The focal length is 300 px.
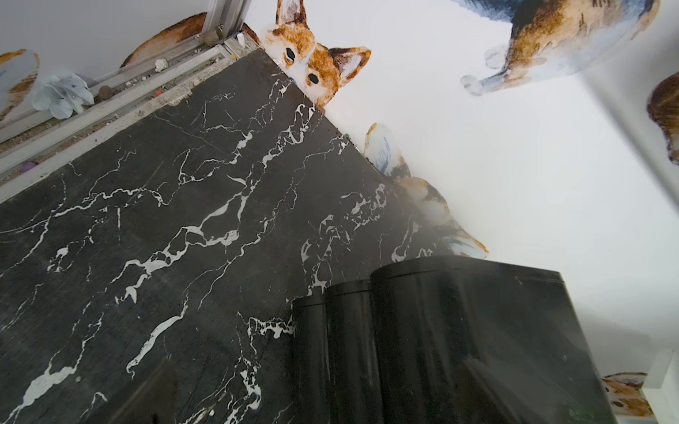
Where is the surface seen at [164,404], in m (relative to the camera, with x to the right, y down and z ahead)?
(-0.051, 0.052, 0.083)

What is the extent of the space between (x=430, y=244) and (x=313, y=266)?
0.226 meters

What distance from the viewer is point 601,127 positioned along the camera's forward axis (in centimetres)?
35.2

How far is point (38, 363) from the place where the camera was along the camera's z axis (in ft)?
0.600

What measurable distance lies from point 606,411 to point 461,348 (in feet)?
0.437

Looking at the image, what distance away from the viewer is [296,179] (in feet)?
1.207

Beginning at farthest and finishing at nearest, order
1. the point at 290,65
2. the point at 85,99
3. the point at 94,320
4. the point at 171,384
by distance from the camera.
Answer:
1. the point at 290,65
2. the point at 85,99
3. the point at 94,320
4. the point at 171,384

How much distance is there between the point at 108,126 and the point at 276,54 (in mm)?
262

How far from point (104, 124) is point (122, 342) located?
19.0 cm

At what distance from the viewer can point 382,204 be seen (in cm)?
44.7

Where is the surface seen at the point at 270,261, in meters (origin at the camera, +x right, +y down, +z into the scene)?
(-0.073, 0.049, 0.308)

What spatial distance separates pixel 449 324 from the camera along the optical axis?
0.169 metres

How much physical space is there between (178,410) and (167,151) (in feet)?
0.710

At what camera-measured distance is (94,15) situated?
0.256 metres

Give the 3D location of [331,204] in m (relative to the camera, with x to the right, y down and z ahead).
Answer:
(-0.012, -0.010, 0.388)

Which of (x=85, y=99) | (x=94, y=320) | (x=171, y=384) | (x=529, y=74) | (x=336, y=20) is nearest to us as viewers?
(x=171, y=384)

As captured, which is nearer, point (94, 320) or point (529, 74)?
point (94, 320)

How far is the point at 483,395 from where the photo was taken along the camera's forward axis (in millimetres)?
91

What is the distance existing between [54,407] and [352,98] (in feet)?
1.427

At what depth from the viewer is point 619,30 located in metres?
0.297

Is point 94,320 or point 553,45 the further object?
point 553,45

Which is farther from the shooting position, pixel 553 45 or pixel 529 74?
pixel 529 74

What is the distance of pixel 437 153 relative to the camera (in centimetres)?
44.7
